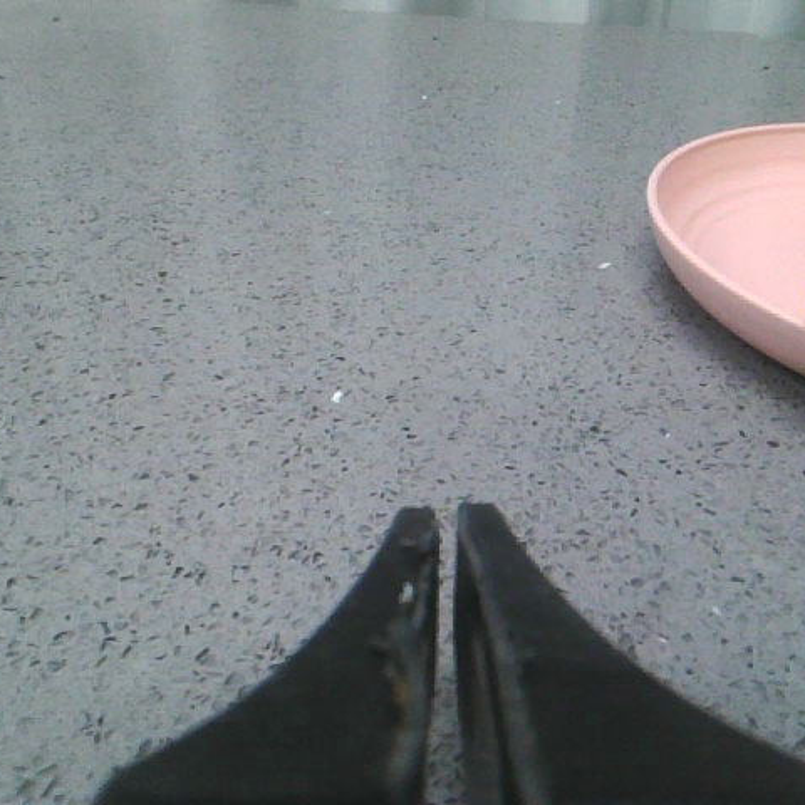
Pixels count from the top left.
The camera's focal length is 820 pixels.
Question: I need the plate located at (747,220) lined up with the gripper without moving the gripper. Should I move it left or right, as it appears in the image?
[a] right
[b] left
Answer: [b] left

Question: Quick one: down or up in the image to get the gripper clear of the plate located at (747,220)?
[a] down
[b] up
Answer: [a] down

